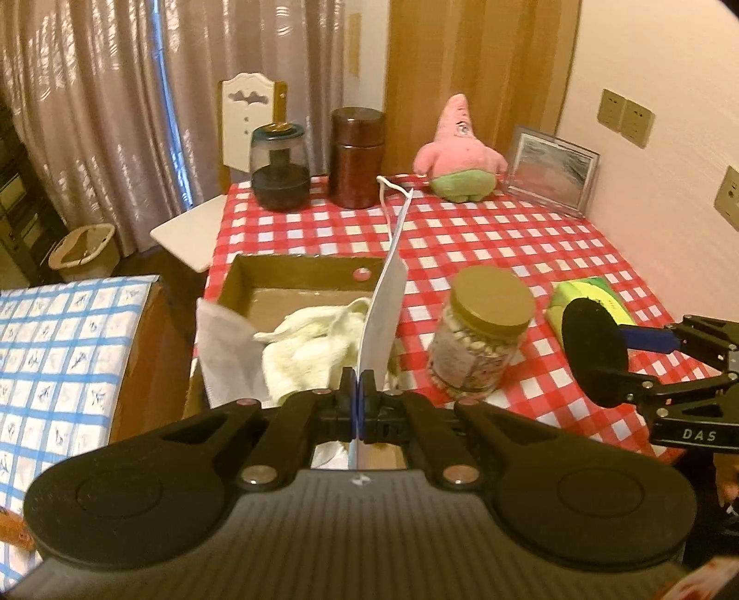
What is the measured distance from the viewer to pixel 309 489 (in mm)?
55

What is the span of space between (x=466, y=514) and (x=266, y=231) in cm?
62.0

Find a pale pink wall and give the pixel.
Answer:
[655,60]

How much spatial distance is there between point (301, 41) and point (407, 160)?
2.980 ft

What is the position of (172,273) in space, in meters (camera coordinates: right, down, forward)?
(-0.969, -0.092, 1.593)

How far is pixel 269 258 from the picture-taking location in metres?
0.47

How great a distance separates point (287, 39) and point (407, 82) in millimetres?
894

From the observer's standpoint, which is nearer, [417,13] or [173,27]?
[417,13]

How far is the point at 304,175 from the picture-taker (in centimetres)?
64.7

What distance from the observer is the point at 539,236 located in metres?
0.65

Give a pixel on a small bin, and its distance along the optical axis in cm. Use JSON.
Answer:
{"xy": [85, 249], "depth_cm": 146.6}

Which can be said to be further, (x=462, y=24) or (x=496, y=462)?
(x=462, y=24)

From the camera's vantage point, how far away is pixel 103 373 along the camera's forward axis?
656 millimetres

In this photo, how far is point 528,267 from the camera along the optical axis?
0.57 metres

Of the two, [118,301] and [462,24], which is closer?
[462,24]

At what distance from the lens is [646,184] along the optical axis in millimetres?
521

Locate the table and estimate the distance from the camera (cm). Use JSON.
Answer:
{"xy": [508, 240], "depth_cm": 63.3}

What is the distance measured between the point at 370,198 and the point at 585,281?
442mm

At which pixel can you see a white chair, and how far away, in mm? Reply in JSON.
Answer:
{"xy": [244, 124], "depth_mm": 1128}

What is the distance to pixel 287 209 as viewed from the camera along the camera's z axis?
0.67m

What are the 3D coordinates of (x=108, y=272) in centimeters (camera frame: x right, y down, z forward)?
(-133.6, -10.2, 147.1)
